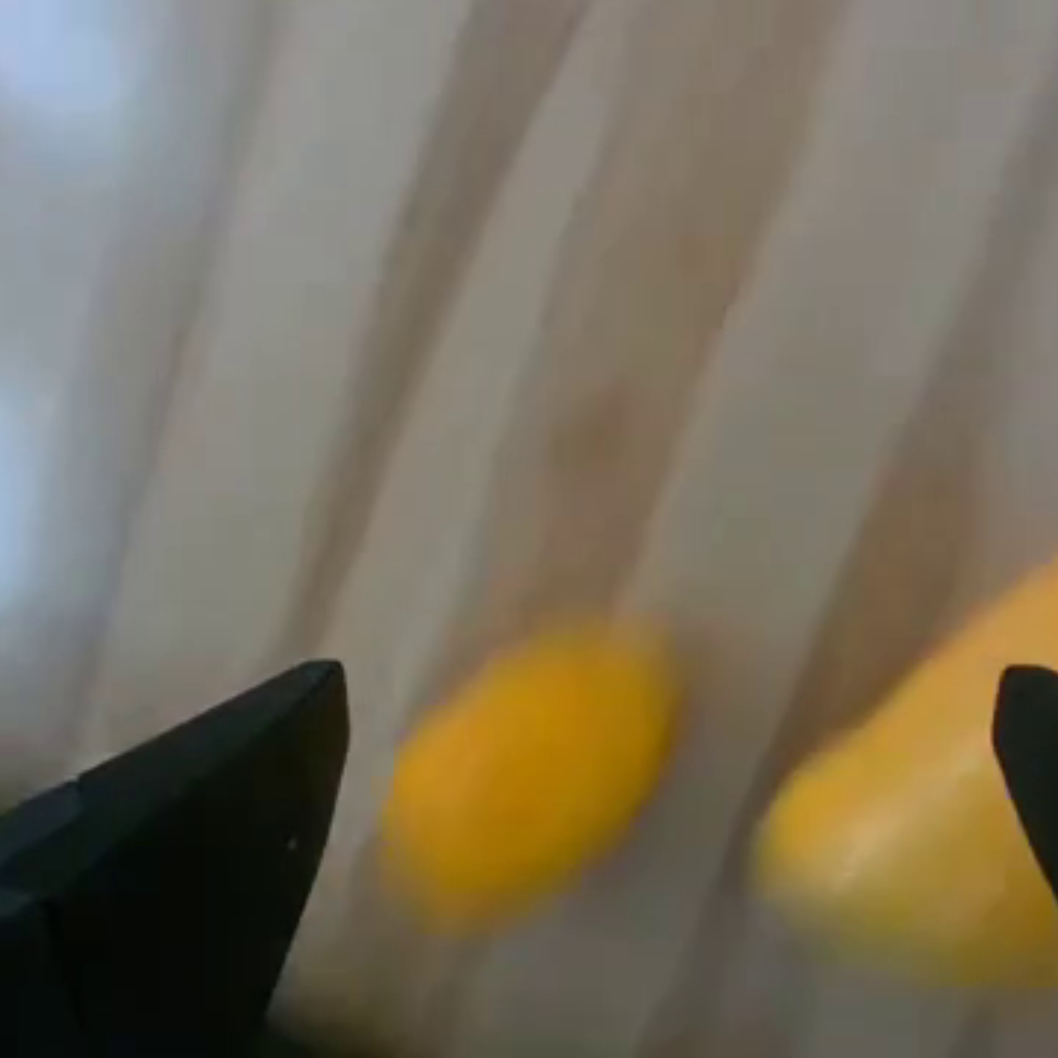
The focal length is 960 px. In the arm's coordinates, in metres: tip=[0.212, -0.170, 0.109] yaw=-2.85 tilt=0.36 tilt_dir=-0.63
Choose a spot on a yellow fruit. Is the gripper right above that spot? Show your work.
Yellow fruit: pixel (533, 759)
Going straight down, the gripper lands at: (757, 573)
Error right in the picture ≈ -0.052 m
Error up in the picture ≈ -0.045 m
Picture right, in the arm's axes = (cos(yaw), sin(yaw)) = (cos(-2.85), sin(-2.85)) = (-0.958, -0.287)
Picture up, in the arm's axes = (-sin(yaw), cos(yaw)) = (0.287, -0.958)
Move = error right × picture right + error up × picture up = -0.052 × (-0.958, -0.287) + (-0.045) × (0.287, -0.958) = (0.037, 0.058) m
New position = tip + move = (0.212, -0.170) + (0.037, 0.058) = (0.249, -0.112) m
Distance to move = √(0.037² + 0.058²) = 0.069 m
Lined up (within 0.02 m)? 0.069 ≥ 0.02, so no
